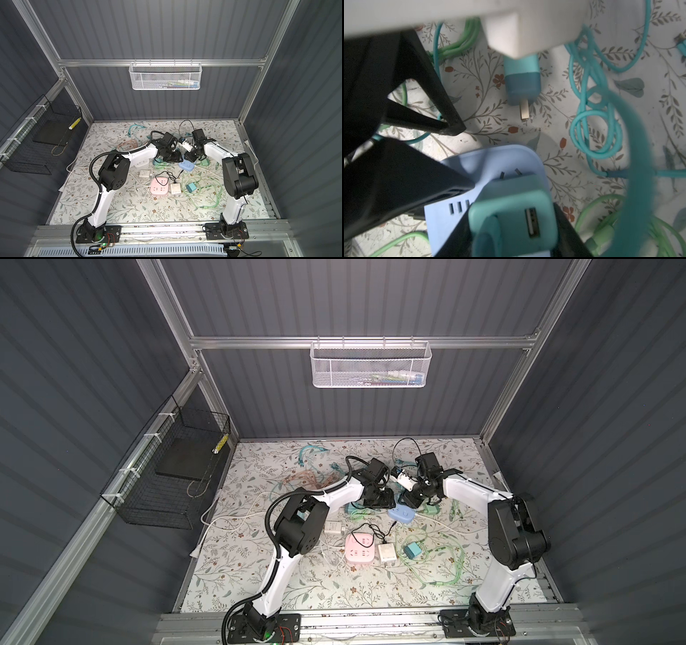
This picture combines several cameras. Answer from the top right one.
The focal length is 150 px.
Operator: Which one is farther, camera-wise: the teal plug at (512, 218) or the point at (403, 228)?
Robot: The point at (403, 228)
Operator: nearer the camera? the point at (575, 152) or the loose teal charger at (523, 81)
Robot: The loose teal charger at (523, 81)
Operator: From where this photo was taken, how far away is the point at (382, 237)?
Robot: Around 14.4 cm
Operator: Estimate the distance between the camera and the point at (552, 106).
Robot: Around 14.8 cm
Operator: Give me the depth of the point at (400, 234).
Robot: Around 14.4 cm
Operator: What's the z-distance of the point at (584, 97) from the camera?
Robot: Around 13.9 cm
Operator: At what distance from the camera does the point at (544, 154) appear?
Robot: Around 14.7 cm
